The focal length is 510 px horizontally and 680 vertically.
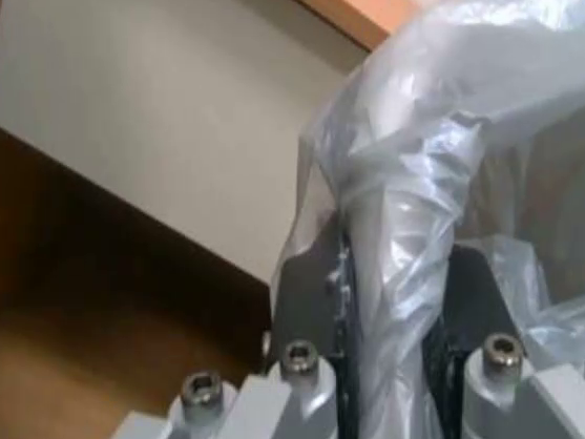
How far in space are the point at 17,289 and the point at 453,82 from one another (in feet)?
1.759

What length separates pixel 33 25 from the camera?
334mm

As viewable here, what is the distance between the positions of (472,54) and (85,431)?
47.0 cm

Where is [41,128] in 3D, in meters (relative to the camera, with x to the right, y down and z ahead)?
(-0.168, -0.046, 0.356)

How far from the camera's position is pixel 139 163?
36.0cm

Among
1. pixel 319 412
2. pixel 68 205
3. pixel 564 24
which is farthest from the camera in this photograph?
pixel 68 205

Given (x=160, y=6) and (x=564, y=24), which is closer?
(x=564, y=24)

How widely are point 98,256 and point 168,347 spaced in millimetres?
126

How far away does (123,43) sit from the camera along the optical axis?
0.335 meters

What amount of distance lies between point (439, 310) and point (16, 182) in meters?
0.435

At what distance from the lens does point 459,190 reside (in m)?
0.124

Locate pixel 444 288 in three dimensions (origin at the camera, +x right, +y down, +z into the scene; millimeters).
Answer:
(35, 12, 114)

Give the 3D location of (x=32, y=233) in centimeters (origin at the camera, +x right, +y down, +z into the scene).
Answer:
(-26.0, 1.0, 53.5)

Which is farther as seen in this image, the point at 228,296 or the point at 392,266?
the point at 228,296

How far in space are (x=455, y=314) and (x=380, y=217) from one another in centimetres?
2.4

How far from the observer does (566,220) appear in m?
0.176

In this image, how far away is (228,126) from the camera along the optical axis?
1.147 feet

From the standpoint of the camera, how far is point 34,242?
21.65 inches

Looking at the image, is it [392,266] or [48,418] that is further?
[48,418]

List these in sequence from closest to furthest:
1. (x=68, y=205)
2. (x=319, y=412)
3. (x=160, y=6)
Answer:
(x=319, y=412), (x=160, y=6), (x=68, y=205)

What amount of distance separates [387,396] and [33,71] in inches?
12.52

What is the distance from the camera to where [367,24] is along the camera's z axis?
0.314 metres

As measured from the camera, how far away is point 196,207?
0.368 metres
